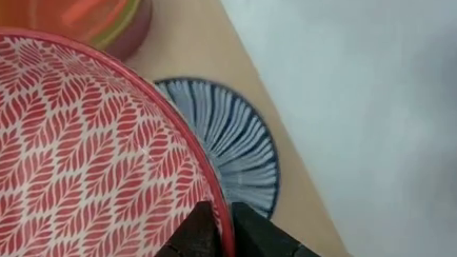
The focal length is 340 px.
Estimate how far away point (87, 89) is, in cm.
12.0
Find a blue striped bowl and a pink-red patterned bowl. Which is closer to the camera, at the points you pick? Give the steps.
Blue striped bowl: pixel (226, 123), depth ≈ 21.8 cm
Pink-red patterned bowl: pixel (33, 173), depth ≈ 13.2 cm
Compare the depths: 13.2 < 21.8
Closer to the camera: pink-red patterned bowl
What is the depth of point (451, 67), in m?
0.372
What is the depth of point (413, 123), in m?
0.371
